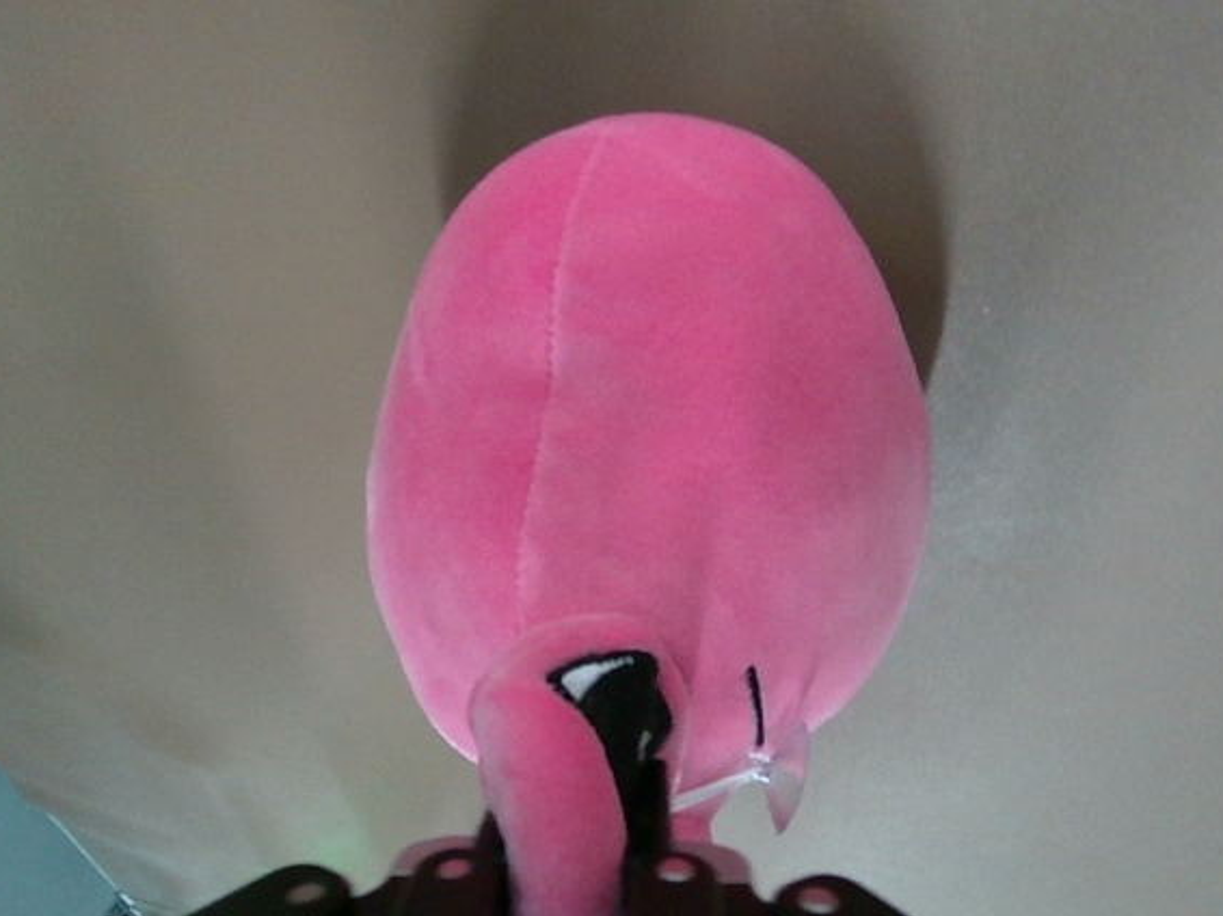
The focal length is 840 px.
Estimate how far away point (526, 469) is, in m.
0.152
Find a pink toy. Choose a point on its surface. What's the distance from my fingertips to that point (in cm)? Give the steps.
Where the fingertips would meet: pixel (584, 844), depth ≈ 16.4 cm
Pink toy: pixel (647, 485), depth ≈ 14.9 cm
Forward = object depth - fingertip depth = 14.9 - 16.4 = -1.5 cm
Right of the fingertips ≈ 1.2 cm
Down from the fingertips ≈ -7.0 cm
Total distance = sqrt(forward^2 + right^2 + down^2) = sqrt((-1.5)^2 + 1.2^2 + (-7.0)^2) = 7.3 cm
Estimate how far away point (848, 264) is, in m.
0.170
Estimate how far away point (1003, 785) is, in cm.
33.8
